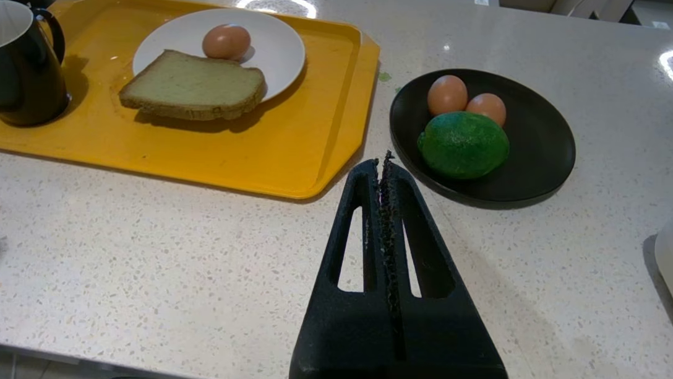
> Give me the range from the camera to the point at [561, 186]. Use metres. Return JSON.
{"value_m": 0.40}
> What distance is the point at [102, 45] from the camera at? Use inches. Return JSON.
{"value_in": 20}
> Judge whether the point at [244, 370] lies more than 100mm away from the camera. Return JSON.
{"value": true}
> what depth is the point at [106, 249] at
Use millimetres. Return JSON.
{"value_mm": 349}
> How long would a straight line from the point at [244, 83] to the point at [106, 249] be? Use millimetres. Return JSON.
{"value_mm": 216}
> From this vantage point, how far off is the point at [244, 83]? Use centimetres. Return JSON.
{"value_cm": 44}
